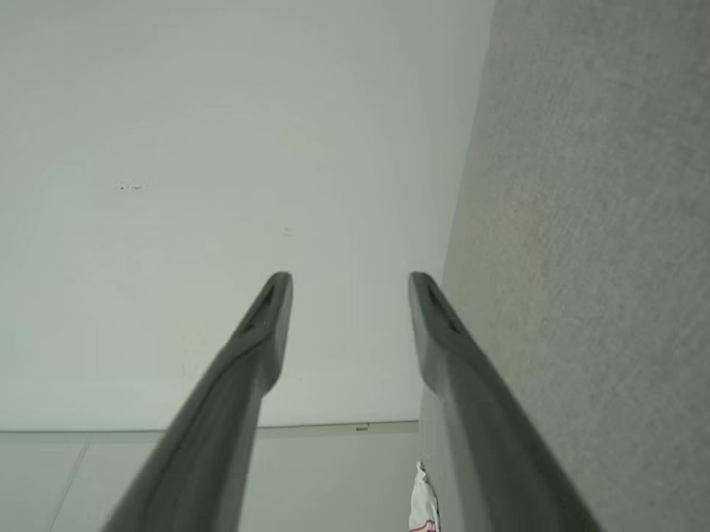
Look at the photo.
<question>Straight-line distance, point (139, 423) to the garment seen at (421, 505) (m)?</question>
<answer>0.863</answer>
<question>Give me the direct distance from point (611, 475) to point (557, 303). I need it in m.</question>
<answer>0.090</answer>
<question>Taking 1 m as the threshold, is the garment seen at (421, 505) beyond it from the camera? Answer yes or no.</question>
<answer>No</answer>
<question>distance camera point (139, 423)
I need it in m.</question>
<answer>1.026</answer>
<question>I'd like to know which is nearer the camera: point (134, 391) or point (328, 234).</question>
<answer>point (328, 234)</answer>
